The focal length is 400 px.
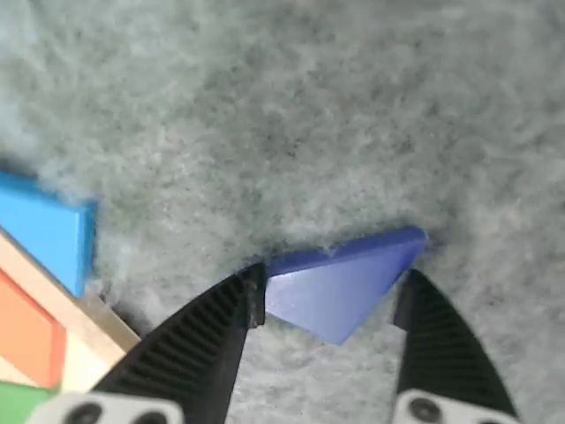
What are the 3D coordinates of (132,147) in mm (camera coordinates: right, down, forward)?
(-38, -16, 106)

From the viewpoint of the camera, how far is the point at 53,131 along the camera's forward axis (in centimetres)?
10.3

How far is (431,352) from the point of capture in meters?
0.089

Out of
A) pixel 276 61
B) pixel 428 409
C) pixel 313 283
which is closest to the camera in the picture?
pixel 428 409

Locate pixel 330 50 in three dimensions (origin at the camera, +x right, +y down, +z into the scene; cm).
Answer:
(1.2, -3.6, 9.2)

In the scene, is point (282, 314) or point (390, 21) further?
point (282, 314)

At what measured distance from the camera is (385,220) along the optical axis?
0.379 feet

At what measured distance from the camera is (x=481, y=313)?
0.131 meters

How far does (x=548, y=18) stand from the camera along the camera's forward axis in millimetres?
87

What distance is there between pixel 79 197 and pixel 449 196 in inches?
3.99

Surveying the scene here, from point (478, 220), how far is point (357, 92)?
52 millimetres

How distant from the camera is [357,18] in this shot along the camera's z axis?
8.9 centimetres

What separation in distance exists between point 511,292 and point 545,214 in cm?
2.9

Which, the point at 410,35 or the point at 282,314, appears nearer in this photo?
the point at 410,35

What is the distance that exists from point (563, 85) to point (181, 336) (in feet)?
0.351

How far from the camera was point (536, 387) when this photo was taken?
0.488 feet

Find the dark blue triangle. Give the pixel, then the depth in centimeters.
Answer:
(354, 265), 11.3 centimeters

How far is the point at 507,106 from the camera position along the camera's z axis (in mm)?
97
